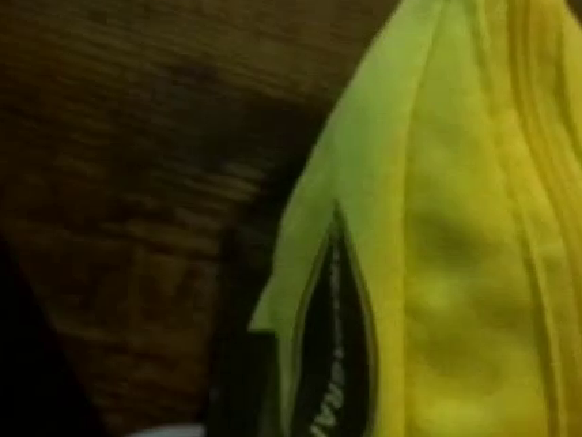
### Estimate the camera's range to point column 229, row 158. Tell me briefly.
Maybe 21.5 cm.

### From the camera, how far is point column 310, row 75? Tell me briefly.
Around 21.3 cm.

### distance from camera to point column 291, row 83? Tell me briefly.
Roughly 21.3 cm.

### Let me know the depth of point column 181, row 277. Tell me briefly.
I'd estimate 21.7 cm.

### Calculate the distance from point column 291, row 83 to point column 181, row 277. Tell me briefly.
Straight line: 4.7 cm.

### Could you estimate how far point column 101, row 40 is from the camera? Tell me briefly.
Depth: 21.5 cm.

